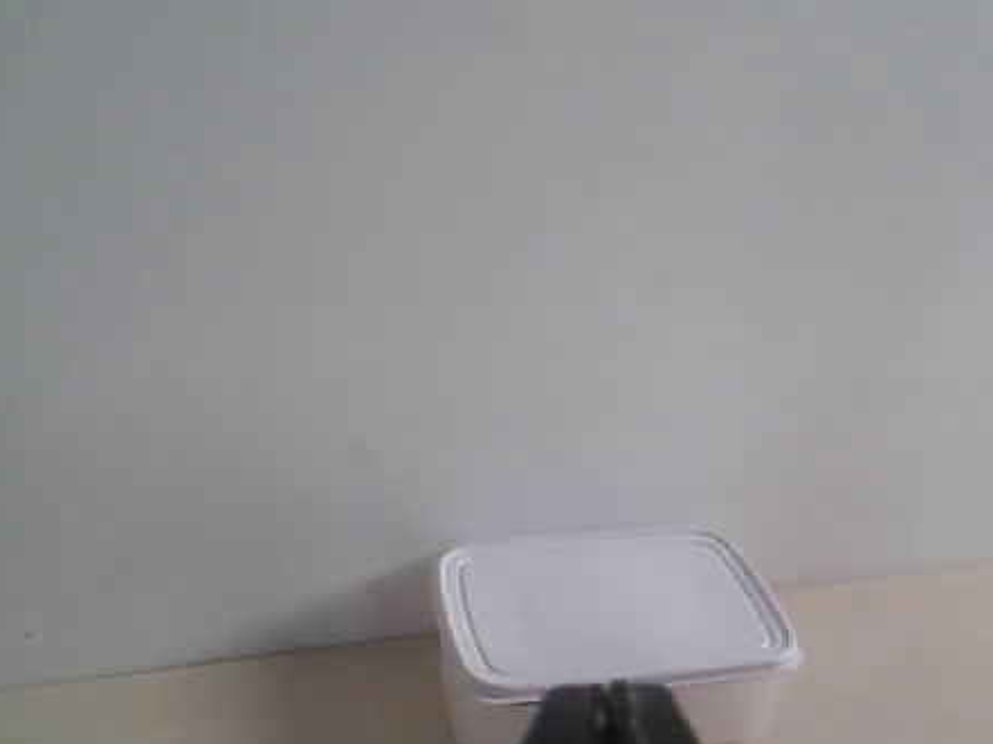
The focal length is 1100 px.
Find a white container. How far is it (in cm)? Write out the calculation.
Location: (612, 621)
Edge pixels: (441, 663), (789, 622)
Span in the image = √((789 - 441)² + (663 - 622)²) = 350 px
Real span ≈ 19.4 cm
Depth = focal length · real span / span in the image = 1100 · 19.4 / 350 = 61.0 cm
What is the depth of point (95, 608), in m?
0.592
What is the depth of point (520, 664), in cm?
56.3
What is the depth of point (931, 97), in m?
0.575
